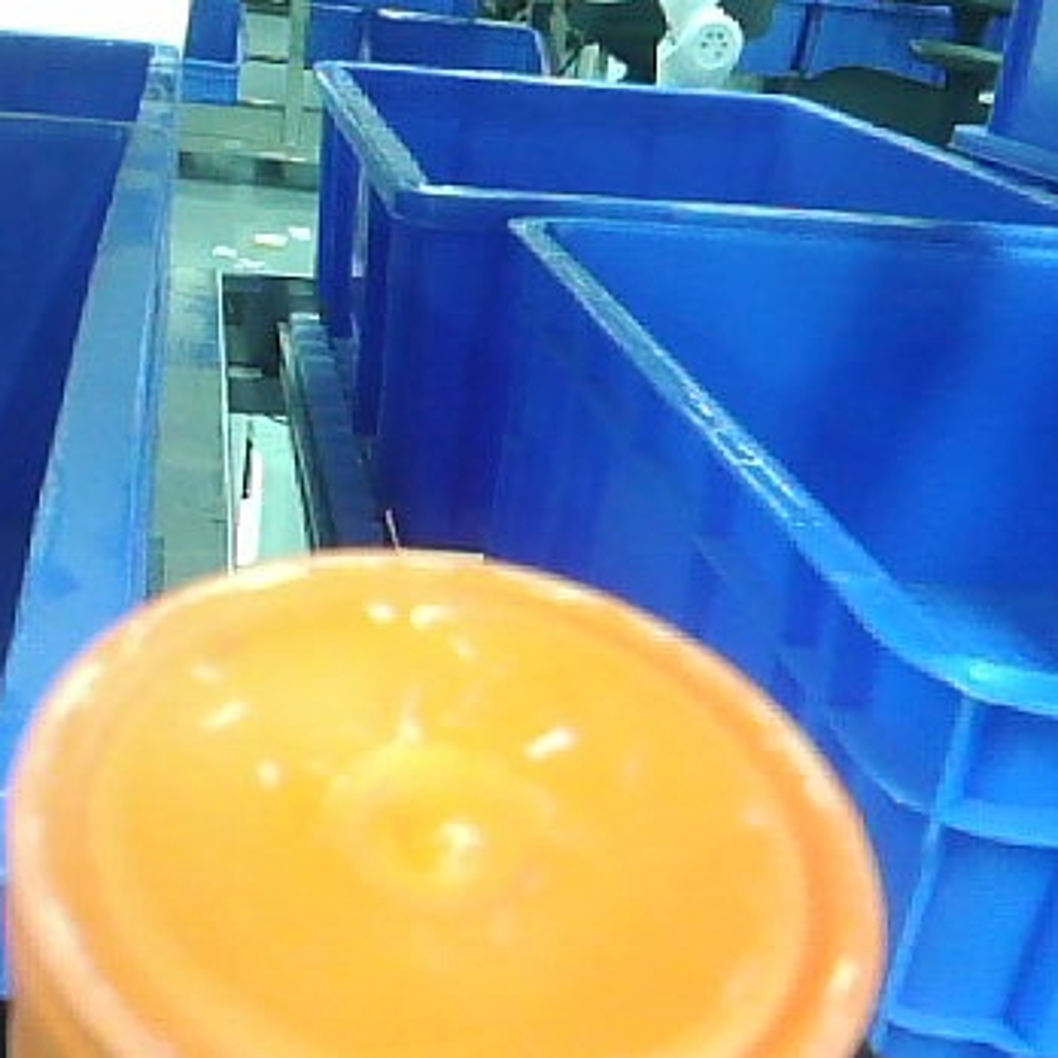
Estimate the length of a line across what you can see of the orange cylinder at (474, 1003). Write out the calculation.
Physical size: about 4.4 cm
Endpoints: (10, 1003), (874, 1003)
Apparent size = 874 - 10 = 864 px
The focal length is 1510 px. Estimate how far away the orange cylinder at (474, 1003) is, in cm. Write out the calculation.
Distance = focal length * physical size / apparent size = 1510 * 4.4 / 864 = 7.7 cm
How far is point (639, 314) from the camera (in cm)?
64.0
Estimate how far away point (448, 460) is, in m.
0.666
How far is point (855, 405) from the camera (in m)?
0.667
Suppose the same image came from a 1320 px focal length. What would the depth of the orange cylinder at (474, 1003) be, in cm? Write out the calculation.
Distance = focal length * physical size / apparent size = 1320 * 4.4 / 864 = 6.7 cm
